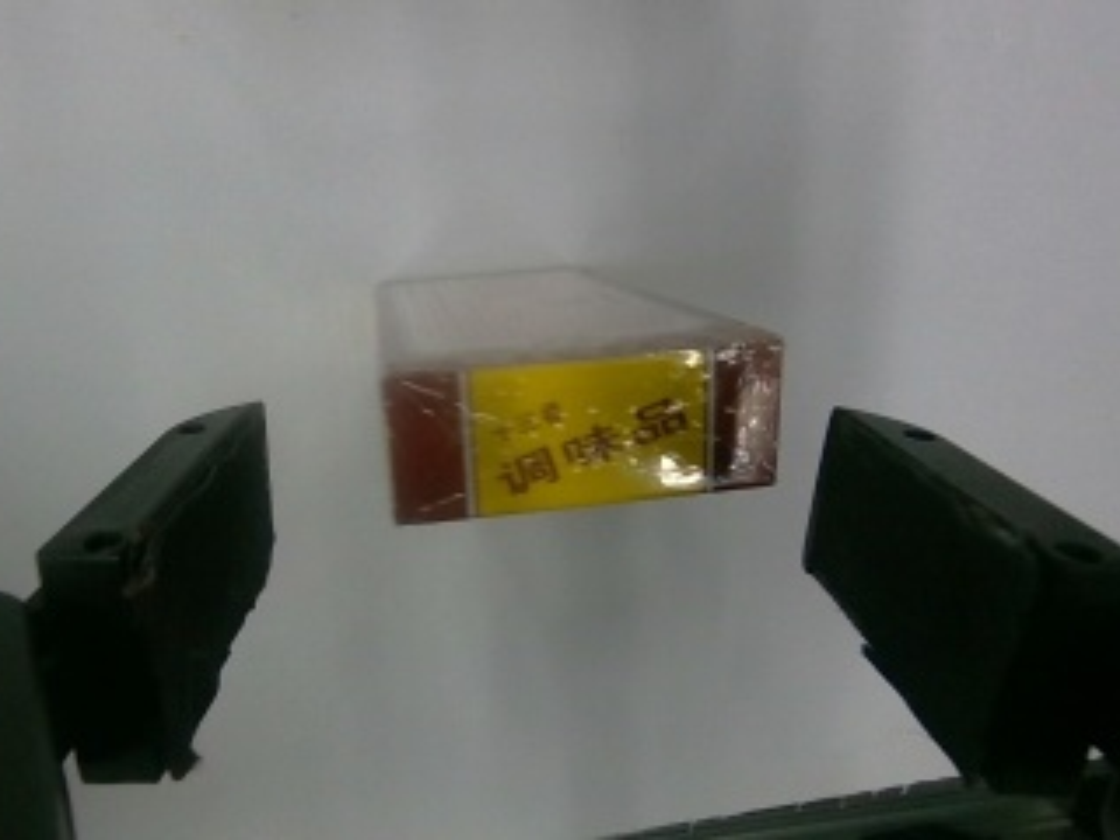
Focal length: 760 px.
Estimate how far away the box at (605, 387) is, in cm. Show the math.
True size ≈ 5.6 cm
Edge pixels: (386, 403), (777, 376)
Apparent size = √((777 − 386)² + (403 − 376)²) = 392 px
Distance from the camera = focal length × true size ÷ apparent size = 760 × 5.6 ÷ 392 = 10.9 cm
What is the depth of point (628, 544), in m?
0.248
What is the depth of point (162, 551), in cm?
7.1
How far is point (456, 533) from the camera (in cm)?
24.1
